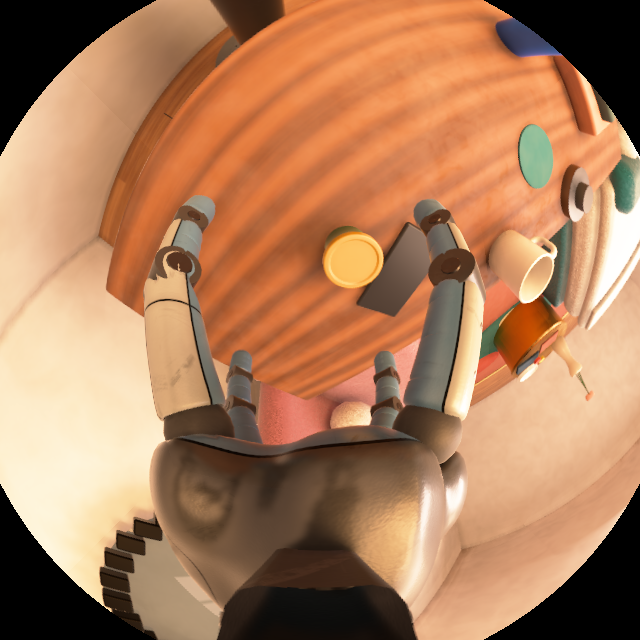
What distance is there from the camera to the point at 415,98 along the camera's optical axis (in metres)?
0.127

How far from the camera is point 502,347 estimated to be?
169.5 cm

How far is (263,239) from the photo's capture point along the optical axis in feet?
0.783

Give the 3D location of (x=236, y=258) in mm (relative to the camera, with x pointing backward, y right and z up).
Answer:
(-251, -105, 77)

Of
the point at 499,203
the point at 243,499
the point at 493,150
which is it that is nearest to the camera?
the point at 243,499

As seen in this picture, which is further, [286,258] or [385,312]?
[385,312]

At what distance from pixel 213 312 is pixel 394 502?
1.101 feet

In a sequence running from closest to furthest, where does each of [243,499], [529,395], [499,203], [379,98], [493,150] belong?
1. [243,499]
2. [379,98]
3. [493,150]
4. [499,203]
5. [529,395]

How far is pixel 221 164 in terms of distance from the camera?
17.1 cm

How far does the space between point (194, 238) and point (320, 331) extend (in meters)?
0.291

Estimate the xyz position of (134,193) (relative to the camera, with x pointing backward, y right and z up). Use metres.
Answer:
(-0.164, -0.230, 0.157)

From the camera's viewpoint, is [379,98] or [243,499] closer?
[243,499]

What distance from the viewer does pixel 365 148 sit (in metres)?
0.174

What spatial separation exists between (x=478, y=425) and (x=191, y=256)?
4.995m

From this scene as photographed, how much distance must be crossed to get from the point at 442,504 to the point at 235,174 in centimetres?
27.0

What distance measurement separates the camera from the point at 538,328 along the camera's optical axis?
4.155ft

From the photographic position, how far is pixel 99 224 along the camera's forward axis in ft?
2.486

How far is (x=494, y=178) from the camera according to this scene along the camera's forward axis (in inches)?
7.16

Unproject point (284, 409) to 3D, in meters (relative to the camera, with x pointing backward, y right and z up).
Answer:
(-0.966, -0.170, -0.428)

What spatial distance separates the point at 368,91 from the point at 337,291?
259 millimetres

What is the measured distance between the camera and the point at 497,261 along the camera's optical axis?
0.246 m

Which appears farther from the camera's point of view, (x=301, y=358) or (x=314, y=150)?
(x=301, y=358)

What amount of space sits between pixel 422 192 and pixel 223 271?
27.0 cm
